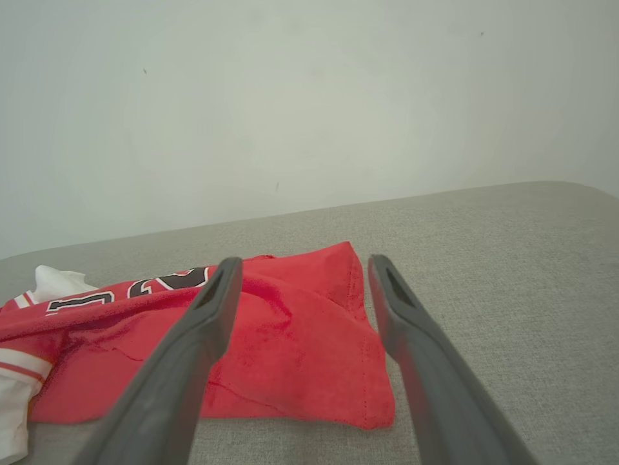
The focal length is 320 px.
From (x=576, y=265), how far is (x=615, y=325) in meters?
0.073

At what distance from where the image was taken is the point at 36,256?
20.69 inches

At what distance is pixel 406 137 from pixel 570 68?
29.3 cm

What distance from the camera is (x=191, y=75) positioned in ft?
1.850

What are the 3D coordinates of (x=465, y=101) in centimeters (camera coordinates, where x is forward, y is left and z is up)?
(54.9, -27.5, 23.2)

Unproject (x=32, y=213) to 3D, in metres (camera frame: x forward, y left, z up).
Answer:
(0.719, 0.641, 0.044)

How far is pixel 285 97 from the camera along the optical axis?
569 mm

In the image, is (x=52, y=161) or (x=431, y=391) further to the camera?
(x=52, y=161)

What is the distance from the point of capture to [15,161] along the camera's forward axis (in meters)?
0.666

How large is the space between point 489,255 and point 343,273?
0.154 metres

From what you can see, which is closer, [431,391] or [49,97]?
[431,391]

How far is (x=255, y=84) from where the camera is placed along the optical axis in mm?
563

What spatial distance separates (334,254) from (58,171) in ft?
2.318

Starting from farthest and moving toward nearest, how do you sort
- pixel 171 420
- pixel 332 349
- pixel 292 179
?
pixel 292 179, pixel 332 349, pixel 171 420

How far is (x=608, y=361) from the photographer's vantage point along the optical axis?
0.619ft

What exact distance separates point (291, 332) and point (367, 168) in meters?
0.475

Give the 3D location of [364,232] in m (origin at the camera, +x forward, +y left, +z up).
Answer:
(0.377, -0.066, -0.001)

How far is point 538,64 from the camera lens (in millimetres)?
513

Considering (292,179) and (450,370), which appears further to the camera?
(292,179)

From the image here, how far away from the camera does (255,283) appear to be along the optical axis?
0.235 meters

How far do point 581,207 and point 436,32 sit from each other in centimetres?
35.1

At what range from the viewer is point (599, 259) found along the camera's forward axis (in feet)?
0.895

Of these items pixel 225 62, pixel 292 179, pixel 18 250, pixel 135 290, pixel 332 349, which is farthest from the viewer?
pixel 18 250
